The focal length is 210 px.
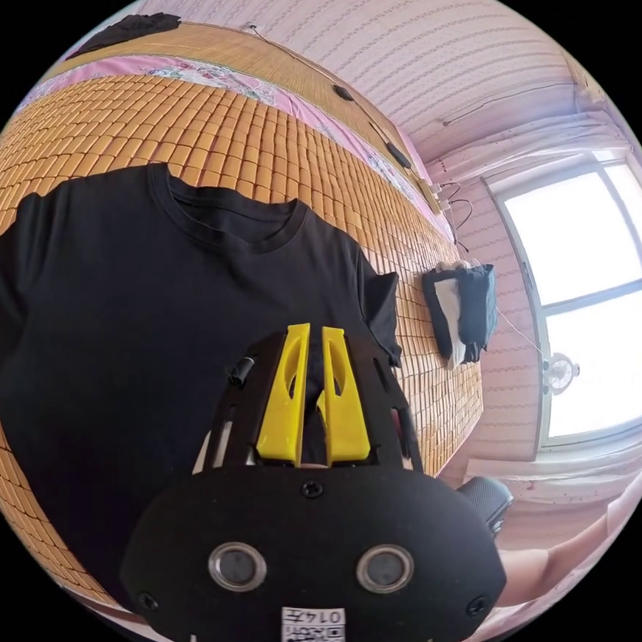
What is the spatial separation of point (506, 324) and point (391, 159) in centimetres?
135.8

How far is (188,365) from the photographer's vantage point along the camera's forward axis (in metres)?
0.162

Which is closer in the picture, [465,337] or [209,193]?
[209,193]

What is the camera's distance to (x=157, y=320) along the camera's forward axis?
0.152m

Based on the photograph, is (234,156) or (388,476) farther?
(234,156)

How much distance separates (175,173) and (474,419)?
3.884ft

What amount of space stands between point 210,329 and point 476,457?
2002 mm

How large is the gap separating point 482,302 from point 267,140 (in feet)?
1.930

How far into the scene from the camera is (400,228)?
51.4 centimetres

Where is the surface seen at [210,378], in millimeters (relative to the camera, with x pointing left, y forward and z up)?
(102, 173, -53)

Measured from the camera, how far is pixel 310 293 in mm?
268

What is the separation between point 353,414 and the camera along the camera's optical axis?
0.072 meters

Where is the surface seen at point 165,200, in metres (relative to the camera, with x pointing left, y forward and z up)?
(0.166, 0.164, 0.130)

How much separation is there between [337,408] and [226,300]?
6.68 inches

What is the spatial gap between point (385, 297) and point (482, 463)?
1742 mm

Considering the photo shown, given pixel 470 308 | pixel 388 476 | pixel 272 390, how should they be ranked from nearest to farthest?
pixel 388 476, pixel 272 390, pixel 470 308

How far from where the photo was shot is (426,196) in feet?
2.772

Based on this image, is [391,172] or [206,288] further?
[391,172]

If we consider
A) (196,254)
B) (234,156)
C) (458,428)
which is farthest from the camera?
(458,428)

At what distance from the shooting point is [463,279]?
0.462 meters

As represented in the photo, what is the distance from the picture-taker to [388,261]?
42.6 centimetres

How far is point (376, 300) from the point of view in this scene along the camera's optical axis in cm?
33.5

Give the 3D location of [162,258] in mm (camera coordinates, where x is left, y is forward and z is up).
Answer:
(152, 161, 61)
